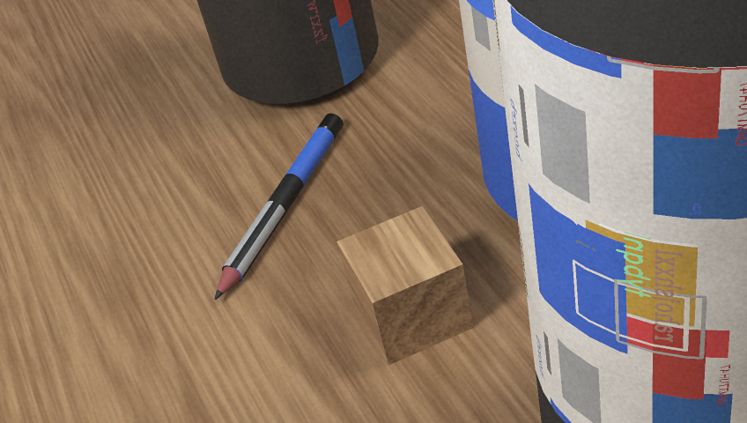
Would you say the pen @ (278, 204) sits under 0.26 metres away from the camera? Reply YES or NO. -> NO.
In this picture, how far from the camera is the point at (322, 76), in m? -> 0.408
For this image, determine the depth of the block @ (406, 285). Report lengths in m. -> 0.308
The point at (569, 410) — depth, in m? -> 0.246
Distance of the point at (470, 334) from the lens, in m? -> 0.328
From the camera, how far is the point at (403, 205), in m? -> 0.372
